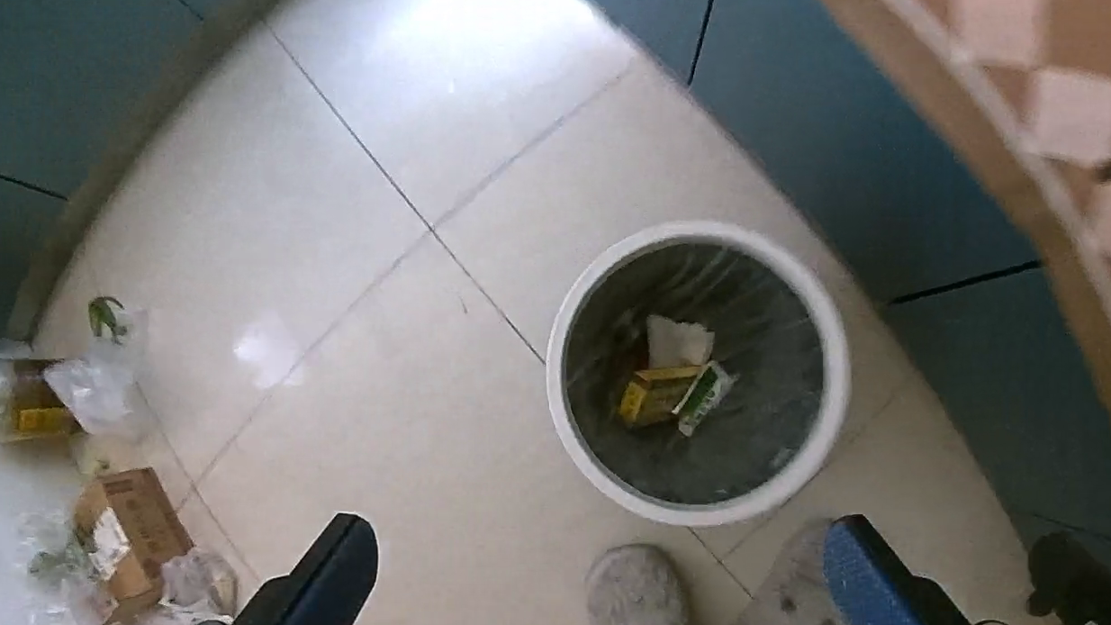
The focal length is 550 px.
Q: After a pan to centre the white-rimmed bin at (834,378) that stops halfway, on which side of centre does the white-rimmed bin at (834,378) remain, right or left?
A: Right
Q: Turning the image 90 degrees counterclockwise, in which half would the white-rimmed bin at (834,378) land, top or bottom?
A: Top
